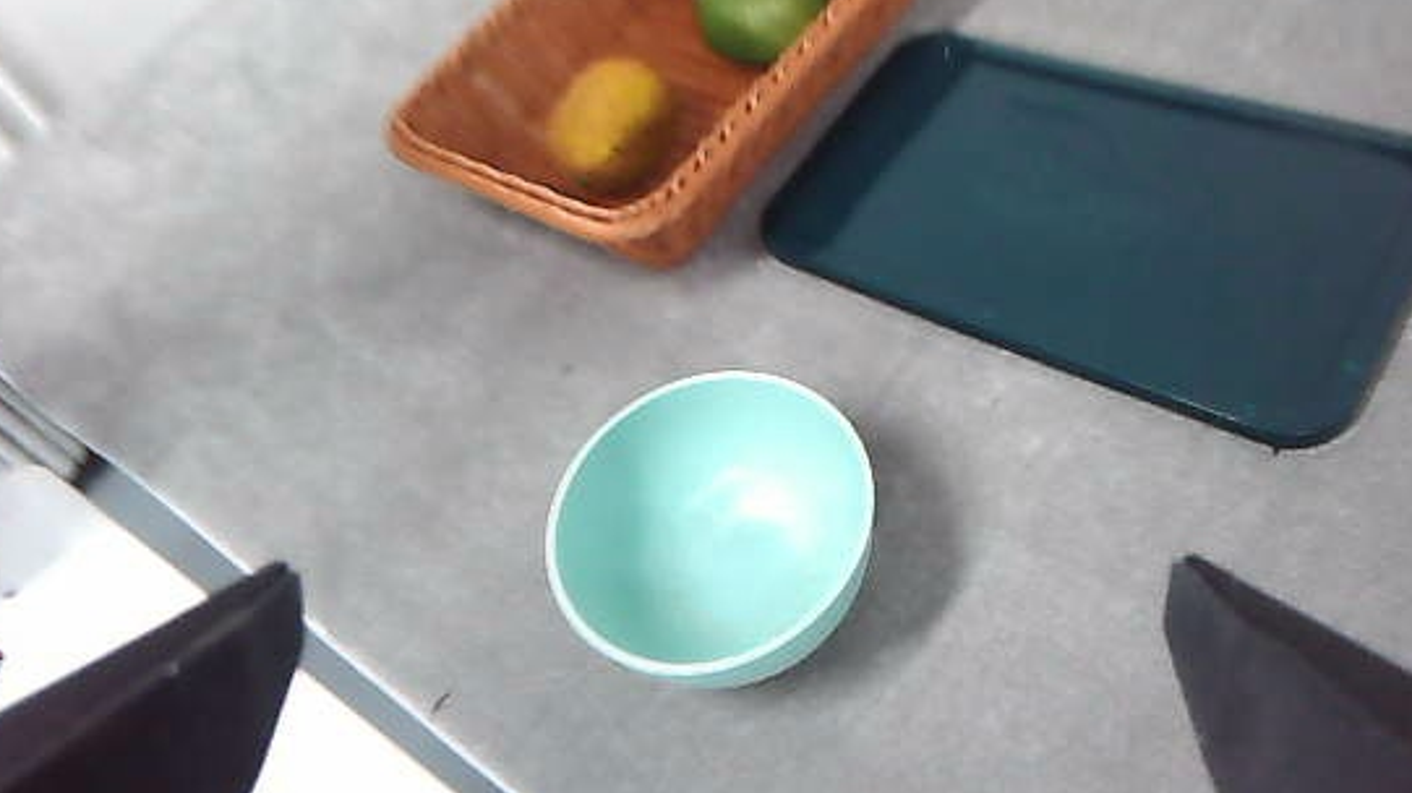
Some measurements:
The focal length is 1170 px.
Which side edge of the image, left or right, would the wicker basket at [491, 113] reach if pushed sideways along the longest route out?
Right.
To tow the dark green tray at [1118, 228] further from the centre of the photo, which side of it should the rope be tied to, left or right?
Right.
